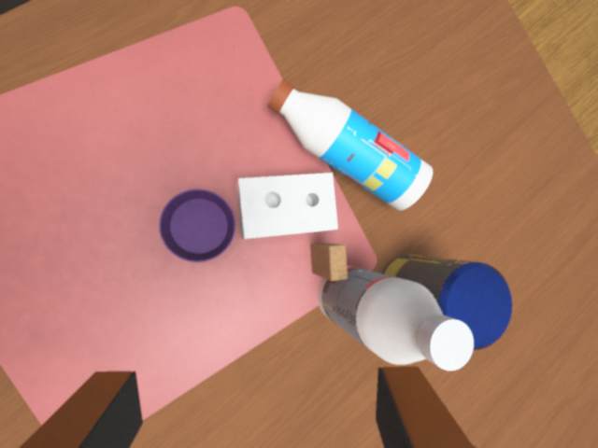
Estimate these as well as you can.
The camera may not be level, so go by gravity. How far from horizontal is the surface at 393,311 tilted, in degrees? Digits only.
62

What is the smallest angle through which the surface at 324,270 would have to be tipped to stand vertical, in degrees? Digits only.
0

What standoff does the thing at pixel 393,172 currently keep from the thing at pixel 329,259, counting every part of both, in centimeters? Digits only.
7

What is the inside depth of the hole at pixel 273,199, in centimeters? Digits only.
2

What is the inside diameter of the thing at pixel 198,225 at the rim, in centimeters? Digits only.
6

